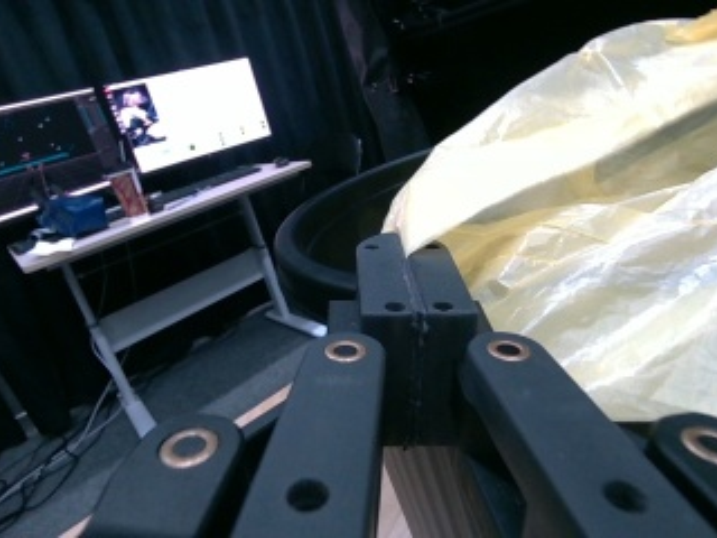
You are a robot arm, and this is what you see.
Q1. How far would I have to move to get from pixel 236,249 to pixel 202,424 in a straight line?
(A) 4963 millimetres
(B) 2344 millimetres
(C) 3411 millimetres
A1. B

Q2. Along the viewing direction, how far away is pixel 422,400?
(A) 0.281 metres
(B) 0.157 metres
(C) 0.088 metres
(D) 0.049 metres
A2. C

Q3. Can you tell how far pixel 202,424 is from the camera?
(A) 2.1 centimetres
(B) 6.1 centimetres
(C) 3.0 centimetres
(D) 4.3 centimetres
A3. B

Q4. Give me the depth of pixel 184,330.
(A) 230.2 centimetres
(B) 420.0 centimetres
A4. A

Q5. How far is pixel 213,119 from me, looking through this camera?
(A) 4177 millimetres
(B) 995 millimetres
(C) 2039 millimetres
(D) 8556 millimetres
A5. C

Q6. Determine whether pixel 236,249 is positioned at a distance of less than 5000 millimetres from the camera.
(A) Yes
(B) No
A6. A

